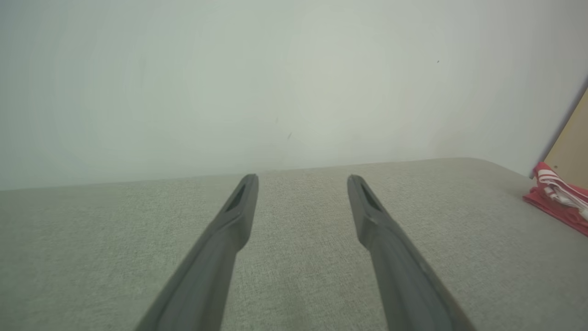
| further back: the spot at (x=189, y=116) or the spot at (x=393, y=240) | spot at (x=189, y=116) |
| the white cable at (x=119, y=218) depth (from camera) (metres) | white cable not visible |
| depth of the spot at (x=167, y=85) (metres) | 0.390 |
